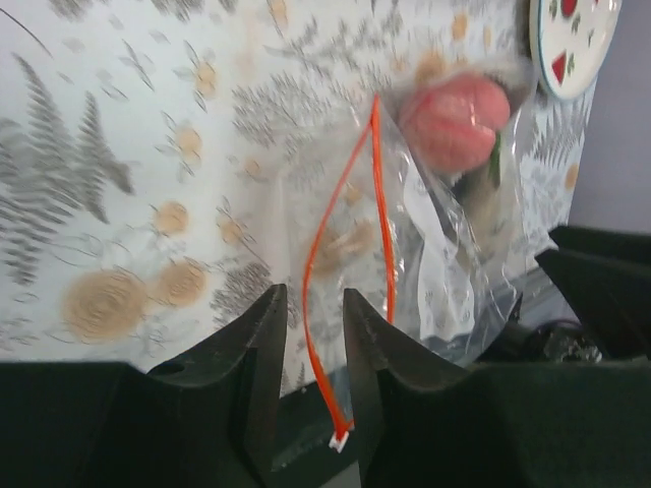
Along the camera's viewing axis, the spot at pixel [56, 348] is 0.199 m out.
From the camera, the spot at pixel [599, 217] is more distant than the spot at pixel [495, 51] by 0.234 m.
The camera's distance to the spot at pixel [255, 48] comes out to 0.225 m.
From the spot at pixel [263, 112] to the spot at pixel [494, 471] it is 0.234 m.
